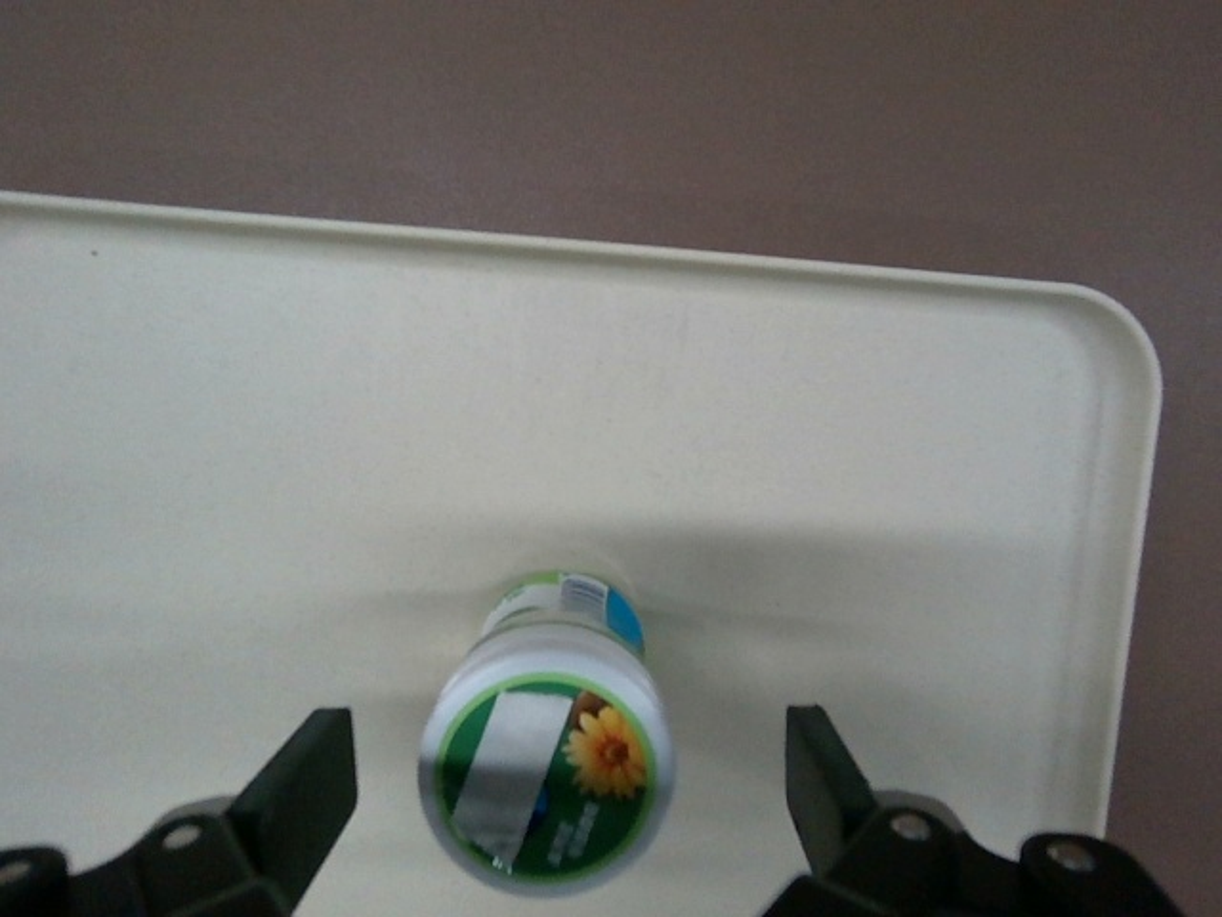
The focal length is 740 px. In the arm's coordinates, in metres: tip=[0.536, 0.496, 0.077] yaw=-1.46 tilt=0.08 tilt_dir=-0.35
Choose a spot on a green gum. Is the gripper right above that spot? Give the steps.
Green gum: at (548, 782)
Where the gripper would land: (573, 712)
Gap right in the picture ≈ -0.005 m
Gap up in the picture ≈ -0.011 m
Picture right, in the arm's axes = (cos(yaw), sin(yaw)) = (cos(-1.46), sin(-1.46)) = (0.111, -0.994)
Picture up, in the arm's axes = (-sin(yaw), cos(yaw)) = (0.994, 0.111)
Move = gap right × picture right + gap up × picture up = -0.005 × (0.111, -0.994) + (-0.011) × (0.994, 0.111) = (-0.011, 0.004) m
Goal = tip + move = (0.536, 0.496) + (-0.011, 0.004) = (0.525, 0.500) m
Distance to move = √((-0.011)² + 0.004²) = 0.012 m
Lined up (within 0.02 m)? 0.012 < 0.02, so yes
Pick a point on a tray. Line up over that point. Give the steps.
Tray: at (231, 384)
Where the gripper would land: (573, 712)
Gap right in the picture ≈ -0.105 m
Gap up in the picture ≈ 0.075 m
Picture right, in the arm's axes = (cos(yaw), sin(yaw)) = (cos(-1.46), sin(-1.46)) = (0.111, -0.994)
Picture up, in the arm's axes = (-sin(yaw), cos(yaw)) = (0.994, 0.111)
Move = gap right × picture right + gap up × picture up = -0.105 × (0.111, -0.994) + 0.075 × (0.994, 0.111) = (0.063, 0.113) m
Goal = tip + move = (0.536, 0.496) + (0.063, 0.113) = (0.599, 0.609) m
Distance to move = √(0.063² + 0.113²) = 0.129 m
Lined up before the move (within 0.02 m)? 0.129 ≥ 0.02, so no
